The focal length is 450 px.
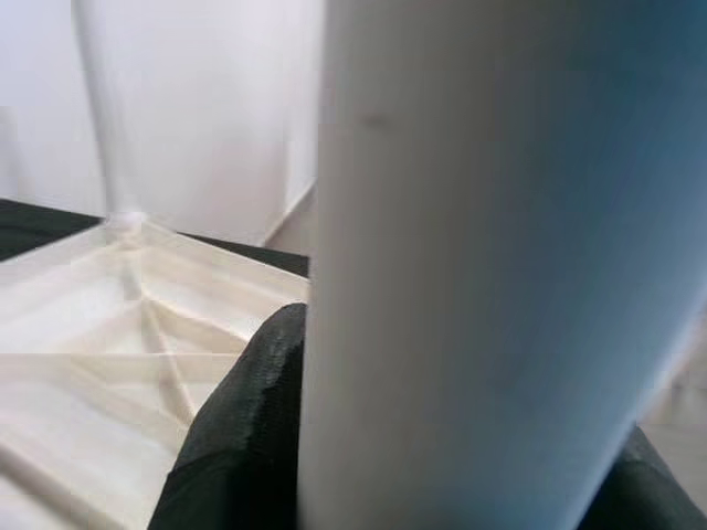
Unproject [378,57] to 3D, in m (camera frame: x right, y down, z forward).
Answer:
(0.002, -0.022, 0.048)

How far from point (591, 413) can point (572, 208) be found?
0.099 feet

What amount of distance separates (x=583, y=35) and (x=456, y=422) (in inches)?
1.79

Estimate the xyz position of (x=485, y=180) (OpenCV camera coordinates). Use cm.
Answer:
(1.3, -0.9, 4.6)

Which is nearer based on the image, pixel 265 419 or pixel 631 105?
pixel 631 105

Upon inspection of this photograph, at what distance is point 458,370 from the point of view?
55 mm

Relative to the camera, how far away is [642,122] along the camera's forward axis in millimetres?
43

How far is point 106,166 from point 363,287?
21.54 inches

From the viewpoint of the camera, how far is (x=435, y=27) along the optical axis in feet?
0.143

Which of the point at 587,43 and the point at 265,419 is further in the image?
the point at 265,419

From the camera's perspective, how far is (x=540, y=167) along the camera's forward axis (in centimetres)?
4.5

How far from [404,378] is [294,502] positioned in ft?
0.083

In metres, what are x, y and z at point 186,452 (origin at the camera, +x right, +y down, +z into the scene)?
(-0.024, 0.026, 0.062)

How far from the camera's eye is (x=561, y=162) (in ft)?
0.146

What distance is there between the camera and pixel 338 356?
0.061 meters

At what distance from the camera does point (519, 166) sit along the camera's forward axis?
4.5 cm

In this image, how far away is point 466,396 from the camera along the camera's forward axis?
56 mm

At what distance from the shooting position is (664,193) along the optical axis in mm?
46
